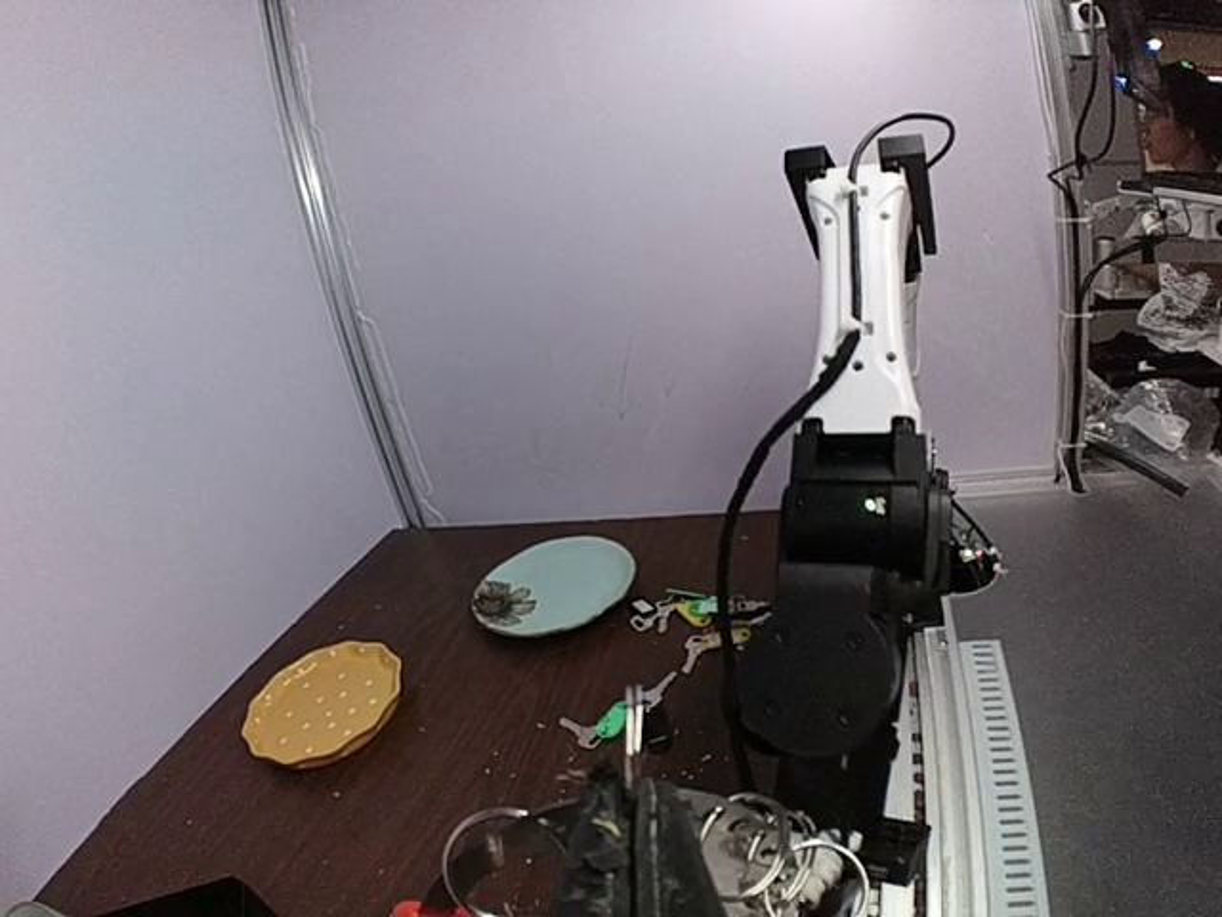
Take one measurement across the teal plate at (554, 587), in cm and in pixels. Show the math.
True size: about 19.4 cm
Edge pixels: (473, 607), (634, 567)
Apparent size = sqrt((634 - 473)^2 + (607 - 567)^2) = 166 px
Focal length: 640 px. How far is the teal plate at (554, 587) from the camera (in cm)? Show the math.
Depth = focal length * true size / apparent size = 640 * 19.4 / 166 = 74.8 cm
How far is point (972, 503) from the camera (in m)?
0.720
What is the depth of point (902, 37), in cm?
57.4
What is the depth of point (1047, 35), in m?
0.499
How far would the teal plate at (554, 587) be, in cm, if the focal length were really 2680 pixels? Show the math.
Depth = focal length * true size / apparent size = 2680 * 19.4 / 166 = 313.2 cm
